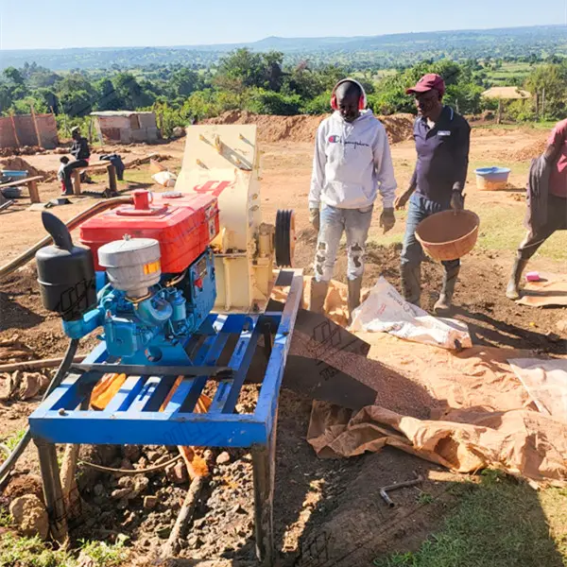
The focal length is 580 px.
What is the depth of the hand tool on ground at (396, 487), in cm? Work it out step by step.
Edges: (386, 504), (420, 475)
Real size ≈ 21.4 cm
Size in pixels = √((420 - 386)² + (504 - 475)²) = 45 px
Distance = focal length · real size / size in pixels = 580 · 21.4 / 45 = 275.8 cm
